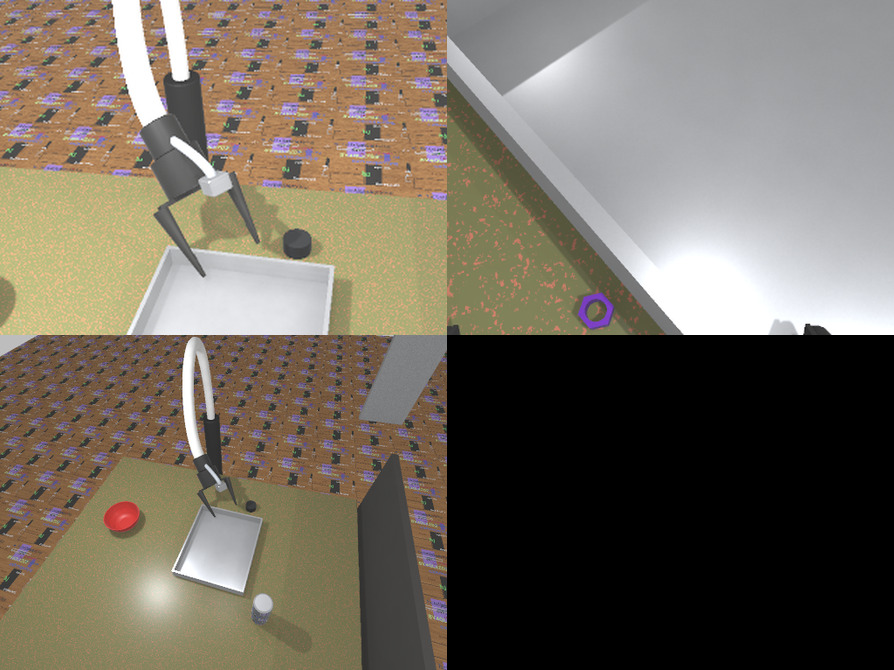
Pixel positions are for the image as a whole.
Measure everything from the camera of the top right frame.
Camera frame vertical offset sign from the tool axis for the tray near (758, 162): up
axial distance tip to the nut near (587, 305) (metres): 0.013
forward end effector travel left to the tray near (758, 162) (metres): 0.048
